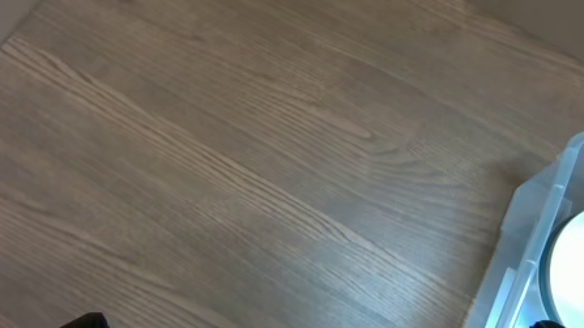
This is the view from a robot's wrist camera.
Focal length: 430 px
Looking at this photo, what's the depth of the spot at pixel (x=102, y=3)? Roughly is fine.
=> 60 centimeters
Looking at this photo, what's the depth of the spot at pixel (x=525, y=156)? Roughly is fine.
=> 54 centimeters
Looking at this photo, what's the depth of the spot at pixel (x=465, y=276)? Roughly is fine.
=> 49 centimeters
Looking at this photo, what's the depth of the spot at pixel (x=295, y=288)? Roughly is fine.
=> 49 centimeters
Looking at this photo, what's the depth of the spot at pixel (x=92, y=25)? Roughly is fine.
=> 59 centimeters
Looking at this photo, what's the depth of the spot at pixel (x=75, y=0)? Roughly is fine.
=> 60 centimeters
